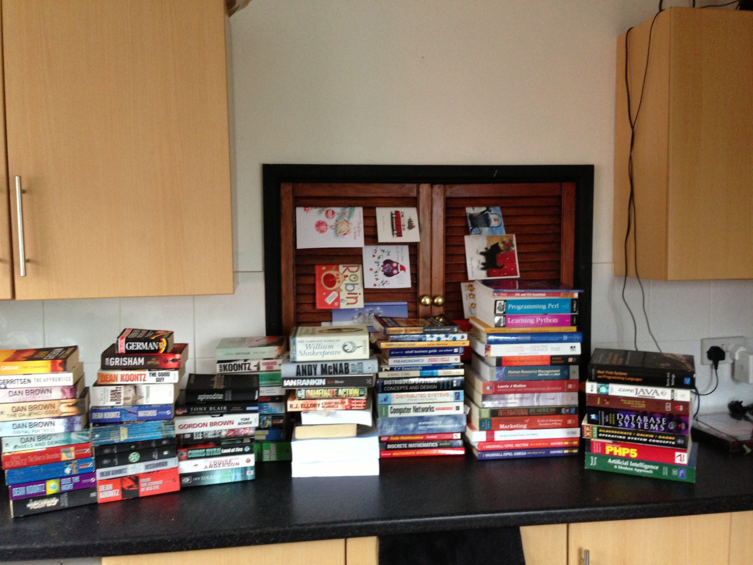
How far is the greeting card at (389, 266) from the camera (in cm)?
177.3
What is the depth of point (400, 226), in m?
1.77
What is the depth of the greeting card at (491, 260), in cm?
181.5
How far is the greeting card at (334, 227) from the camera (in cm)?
174.6
